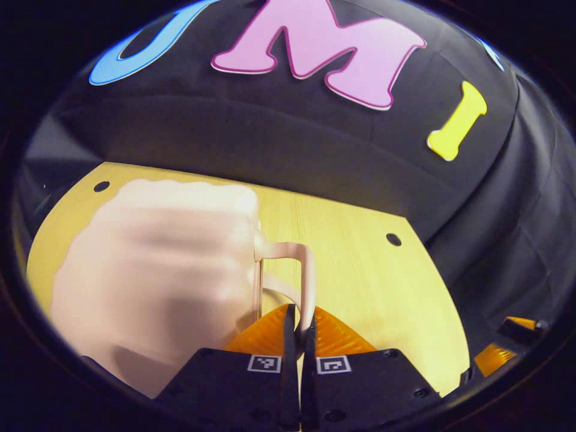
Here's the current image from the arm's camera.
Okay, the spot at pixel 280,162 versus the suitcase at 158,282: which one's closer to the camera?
The suitcase at 158,282
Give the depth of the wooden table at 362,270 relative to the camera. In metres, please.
0.410 metres
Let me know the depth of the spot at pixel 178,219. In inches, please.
7.2 inches
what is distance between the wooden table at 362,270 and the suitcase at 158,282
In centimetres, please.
40.8 centimetres
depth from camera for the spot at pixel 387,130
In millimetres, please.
354 millimetres
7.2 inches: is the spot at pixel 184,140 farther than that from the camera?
Yes
